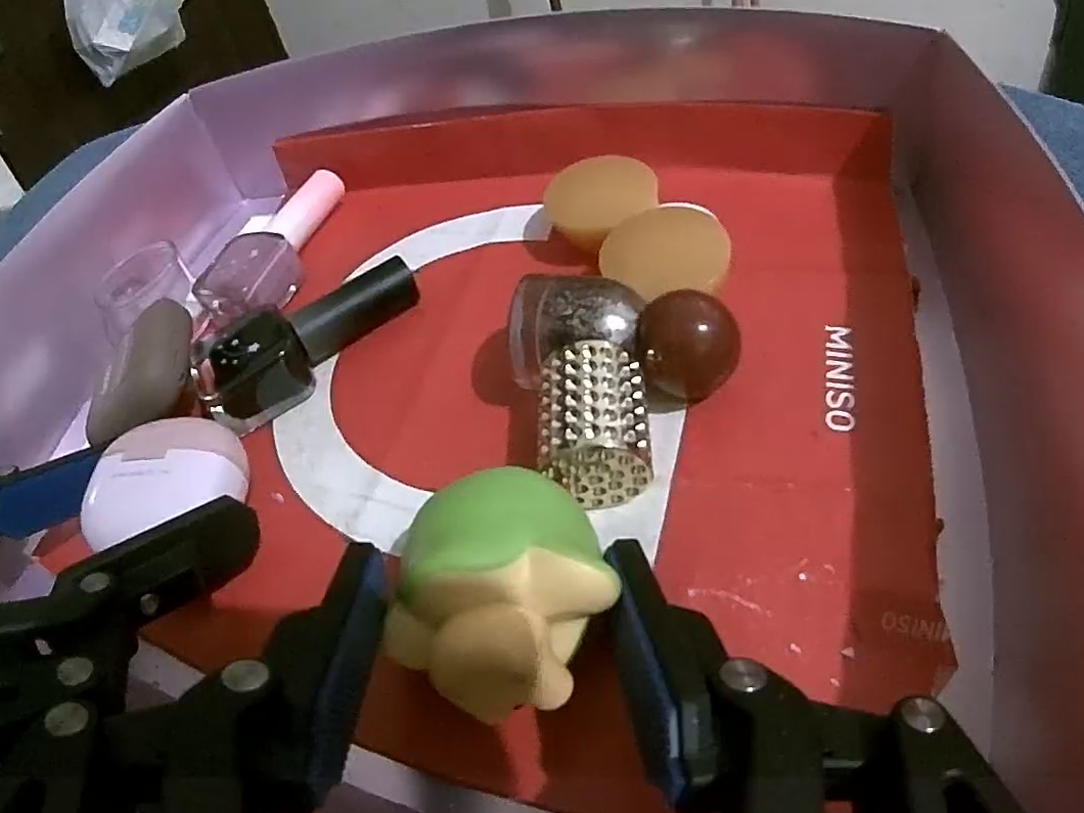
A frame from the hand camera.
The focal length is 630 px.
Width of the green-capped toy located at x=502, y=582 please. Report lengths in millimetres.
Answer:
About 35 millimetres across.
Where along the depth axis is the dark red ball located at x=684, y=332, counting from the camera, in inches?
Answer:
I'd estimate 5.5 inches.
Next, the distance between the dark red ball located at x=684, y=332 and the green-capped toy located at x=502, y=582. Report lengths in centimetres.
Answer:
roughly 7.5 centimetres
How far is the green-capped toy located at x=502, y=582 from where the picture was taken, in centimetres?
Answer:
About 9.8 centimetres.
